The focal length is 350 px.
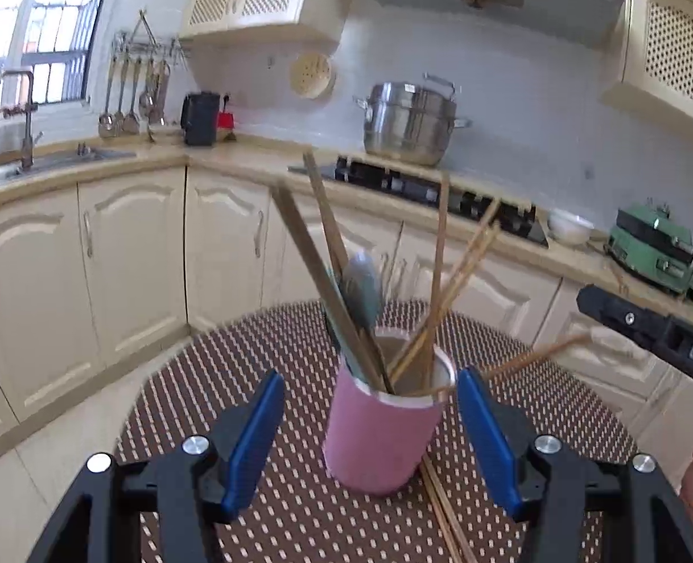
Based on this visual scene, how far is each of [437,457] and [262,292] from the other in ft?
3.012

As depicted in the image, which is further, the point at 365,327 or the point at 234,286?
the point at 234,286

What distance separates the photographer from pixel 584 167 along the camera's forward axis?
0.996 m

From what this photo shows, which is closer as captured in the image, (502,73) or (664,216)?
(664,216)

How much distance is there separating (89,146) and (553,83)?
1.861m

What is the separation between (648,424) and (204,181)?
5.225 feet

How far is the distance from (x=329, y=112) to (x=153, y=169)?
78.6cm

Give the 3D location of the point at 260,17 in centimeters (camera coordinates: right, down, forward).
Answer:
(-35.9, -104.7, 106.6)

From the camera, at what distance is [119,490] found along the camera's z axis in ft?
0.187

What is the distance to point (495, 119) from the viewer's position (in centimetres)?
110.4

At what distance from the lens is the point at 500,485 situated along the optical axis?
0.069m

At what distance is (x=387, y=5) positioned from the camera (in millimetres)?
1112

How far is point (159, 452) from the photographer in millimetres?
237

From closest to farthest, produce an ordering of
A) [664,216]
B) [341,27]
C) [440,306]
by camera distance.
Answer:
1. [440,306]
2. [664,216]
3. [341,27]

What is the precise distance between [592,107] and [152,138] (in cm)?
184.0

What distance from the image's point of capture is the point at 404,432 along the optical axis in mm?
211

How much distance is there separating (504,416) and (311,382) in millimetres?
293

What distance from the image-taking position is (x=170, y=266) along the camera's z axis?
1.214m

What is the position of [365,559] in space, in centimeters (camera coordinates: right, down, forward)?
(1.0, 19.7, 19.0)

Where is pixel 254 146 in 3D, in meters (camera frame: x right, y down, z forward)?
(-0.431, -0.620, 1.483)

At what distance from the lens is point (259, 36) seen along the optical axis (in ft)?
4.121

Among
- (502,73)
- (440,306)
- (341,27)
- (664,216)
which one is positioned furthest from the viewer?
(341,27)

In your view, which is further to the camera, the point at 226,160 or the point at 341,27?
the point at 341,27
